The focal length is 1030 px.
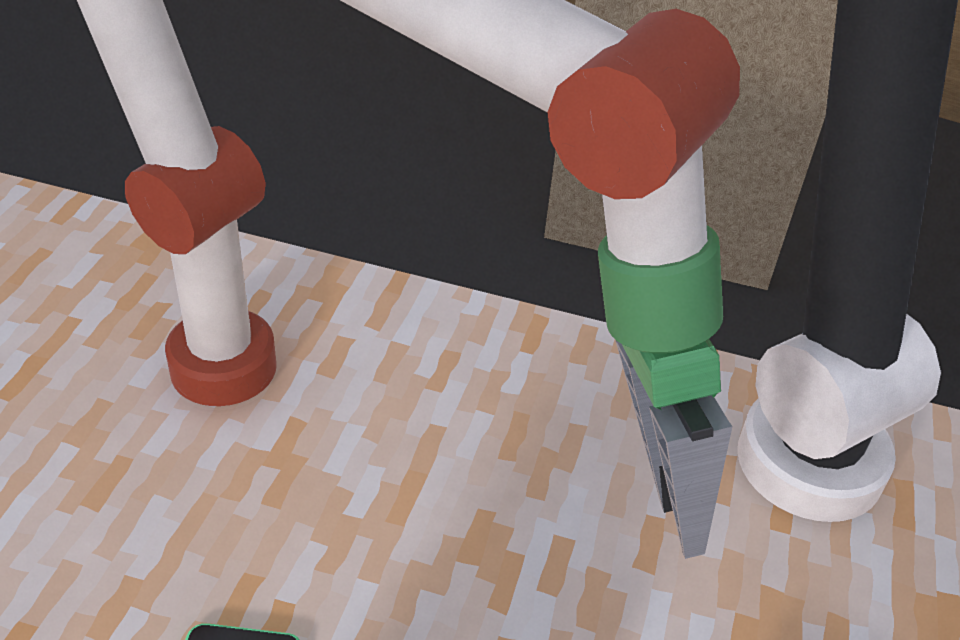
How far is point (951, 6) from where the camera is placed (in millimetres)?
556

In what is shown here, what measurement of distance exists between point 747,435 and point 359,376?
0.978 feet

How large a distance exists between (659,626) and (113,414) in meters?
0.421

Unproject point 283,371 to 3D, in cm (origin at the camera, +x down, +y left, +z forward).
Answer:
(4.0, 15.4, 80.9)

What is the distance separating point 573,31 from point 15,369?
552 mm

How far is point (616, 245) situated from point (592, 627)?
0.293 m

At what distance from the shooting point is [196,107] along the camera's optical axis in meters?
0.650

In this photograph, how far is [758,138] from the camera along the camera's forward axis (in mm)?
2098

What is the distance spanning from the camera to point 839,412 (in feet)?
2.164

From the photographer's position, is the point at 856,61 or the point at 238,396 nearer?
the point at 856,61

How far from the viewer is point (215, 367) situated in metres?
0.760

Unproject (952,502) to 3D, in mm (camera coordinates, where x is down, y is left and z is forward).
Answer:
(134, -346, 754)

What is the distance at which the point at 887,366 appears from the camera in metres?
0.670

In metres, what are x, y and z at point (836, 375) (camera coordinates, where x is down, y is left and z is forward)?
(0.035, -0.227, 0.656)

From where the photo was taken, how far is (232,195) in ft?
2.212

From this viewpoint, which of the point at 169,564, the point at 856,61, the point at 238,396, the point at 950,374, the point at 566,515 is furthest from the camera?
the point at 950,374

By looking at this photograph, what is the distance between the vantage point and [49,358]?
0.804 m

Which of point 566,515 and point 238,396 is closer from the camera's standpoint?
point 566,515

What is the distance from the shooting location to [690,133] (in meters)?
0.431

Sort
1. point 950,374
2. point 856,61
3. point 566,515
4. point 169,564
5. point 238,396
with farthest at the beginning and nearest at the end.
point 950,374
point 238,396
point 566,515
point 169,564
point 856,61

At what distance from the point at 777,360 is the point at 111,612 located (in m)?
0.462

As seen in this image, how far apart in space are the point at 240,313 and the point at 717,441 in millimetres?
384
